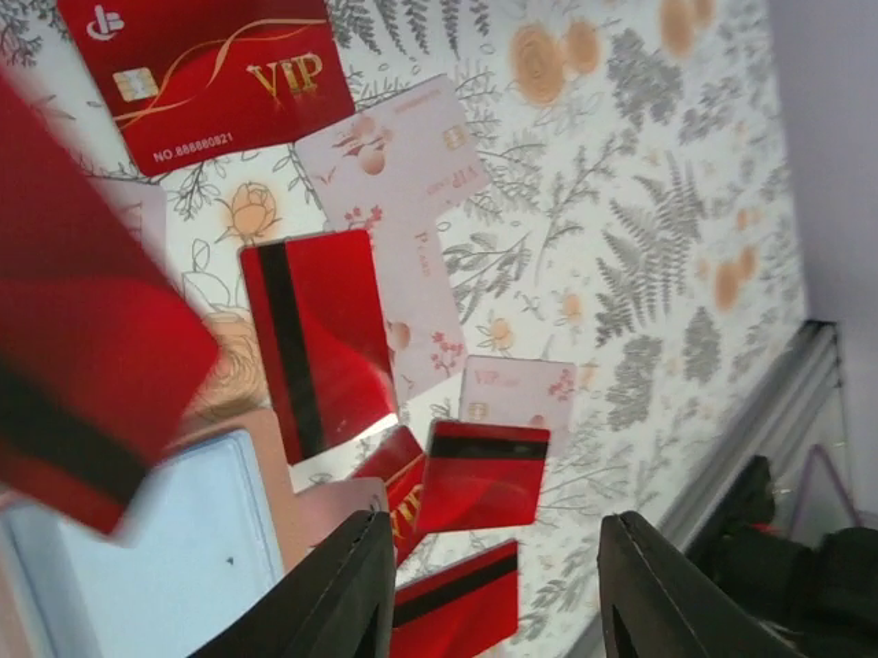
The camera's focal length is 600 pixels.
Is the red black-striped card at column 309, row 277 rightward of where the gripper currently is?
no
Distance from the jaw tips to the red black-striped card at column 309, row 277 along the approach axis (inches)? No need to be exact.
Something like 6 in.
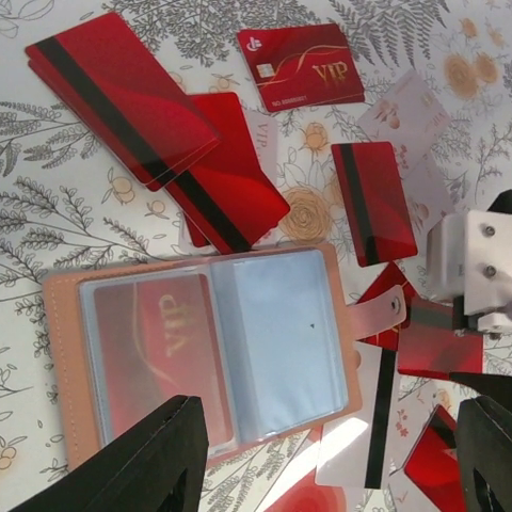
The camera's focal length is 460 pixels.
Is the red card at column 296, row 56 rightward of where the gripper currently is?
no
Distance from the jaw tips to the red card at column 296, row 56 along the approach axis (inches)? No need to be exact.
Something like 10 in.
